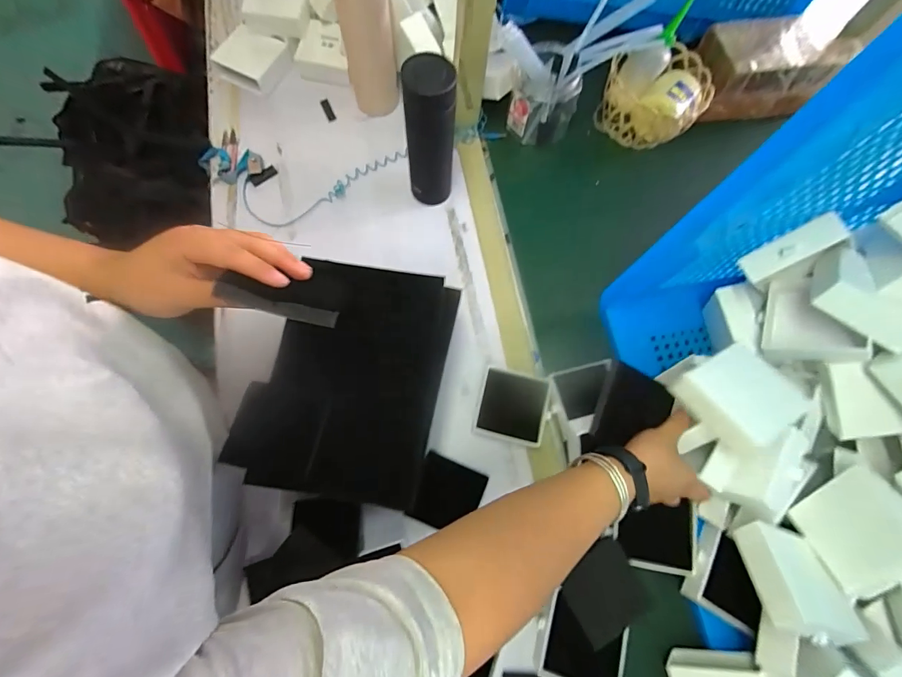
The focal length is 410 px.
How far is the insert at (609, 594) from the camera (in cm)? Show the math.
Edge pixels: (583, 555), (626, 628)
Actual span ~ 9.8 cm
Span in the image = sqrt((626 - 583)**2 + (628 - 555)**2) = 85 px
Distance = focal length * actual span / span in the image = 410 * 9.8 / 85 = 47.3 cm
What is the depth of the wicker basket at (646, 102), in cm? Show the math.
Edge pixels: (601, 96), (714, 96)
Actual span ~ 18.5 cm
Span in the image = 714 - 601 = 113 px
Distance = focal length * actual span / span in the image = 410 * 18.5 / 113 = 67.1 cm
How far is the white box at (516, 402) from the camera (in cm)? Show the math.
Edge pixels: (521, 374), (507, 440)
Actual span ~ 8.9 cm
Span in the image = sqrt((521 - 507)**2 + (440 - 374)**2) = 67 px
Distance = focal length * actual span / span in the image = 410 * 8.9 / 67 = 54.5 cm
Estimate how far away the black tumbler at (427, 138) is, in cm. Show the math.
Edge pixels: (427, 52), (427, 205)
Actual span ~ 20.9 cm
Span in the image = 205 - 52 = 153 px
Distance = focal length * actual span / span in the image = 410 * 20.9 / 153 = 56.0 cm
